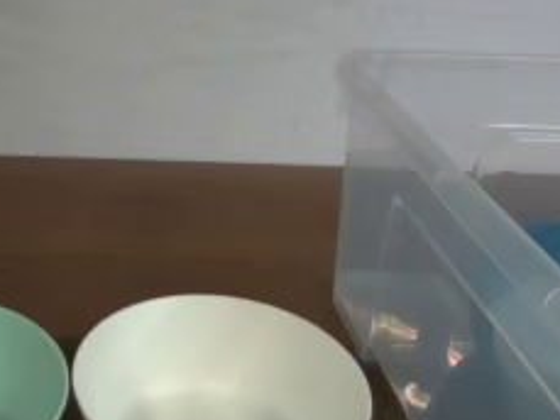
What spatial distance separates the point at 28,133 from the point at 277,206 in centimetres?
19.9

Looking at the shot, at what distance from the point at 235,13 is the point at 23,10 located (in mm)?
153

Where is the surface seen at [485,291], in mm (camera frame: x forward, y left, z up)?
(289, -68, -29)

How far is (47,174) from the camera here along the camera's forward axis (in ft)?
1.90

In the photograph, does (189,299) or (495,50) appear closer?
(189,299)

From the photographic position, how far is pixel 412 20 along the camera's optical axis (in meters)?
0.61

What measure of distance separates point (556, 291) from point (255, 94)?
1.327 ft

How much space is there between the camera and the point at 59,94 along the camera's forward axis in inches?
23.08

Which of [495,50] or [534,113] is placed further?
[495,50]

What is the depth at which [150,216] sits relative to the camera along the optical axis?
541 mm

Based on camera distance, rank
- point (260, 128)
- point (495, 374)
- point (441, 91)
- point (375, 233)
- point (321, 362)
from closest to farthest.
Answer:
point (495, 374) → point (321, 362) → point (375, 233) → point (441, 91) → point (260, 128)

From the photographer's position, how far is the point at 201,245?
0.52 metres

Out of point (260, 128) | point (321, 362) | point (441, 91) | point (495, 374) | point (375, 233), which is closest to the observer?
point (495, 374)

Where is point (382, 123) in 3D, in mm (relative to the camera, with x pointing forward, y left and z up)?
(374, -43, 38)

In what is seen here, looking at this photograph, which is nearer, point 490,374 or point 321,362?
point 490,374

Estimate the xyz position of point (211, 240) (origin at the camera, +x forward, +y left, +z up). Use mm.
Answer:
(524, 46, -20)

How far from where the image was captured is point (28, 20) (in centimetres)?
55.8

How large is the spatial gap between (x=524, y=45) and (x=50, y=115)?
35.7 cm

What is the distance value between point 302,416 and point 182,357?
0.201 feet

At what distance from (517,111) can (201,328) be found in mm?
215

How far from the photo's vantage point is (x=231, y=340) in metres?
0.38

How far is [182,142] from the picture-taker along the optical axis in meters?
0.62

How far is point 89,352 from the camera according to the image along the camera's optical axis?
33.6 cm
